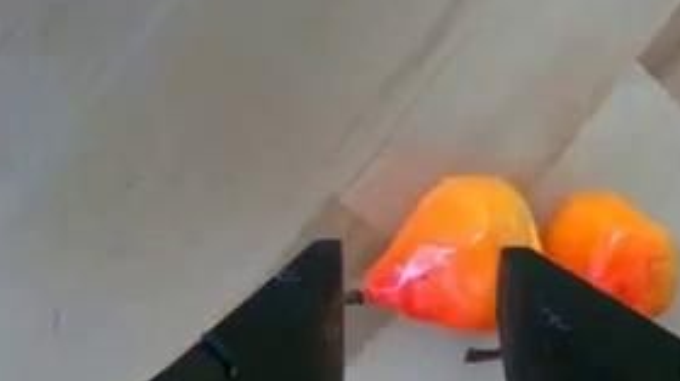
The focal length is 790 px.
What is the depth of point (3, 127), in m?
0.150
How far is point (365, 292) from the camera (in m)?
0.167
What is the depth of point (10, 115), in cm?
15.0
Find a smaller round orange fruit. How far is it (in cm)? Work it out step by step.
Pixel: (610, 251)
Edges: (556, 209), (676, 283)
Size in pixels = √((676 - 556)² + (283 - 209)²) = 141 px
Real size ≈ 2.9 cm
Depth = focal length · real size / size in pixels = 790 · 2.9 / 141 = 16.2 cm
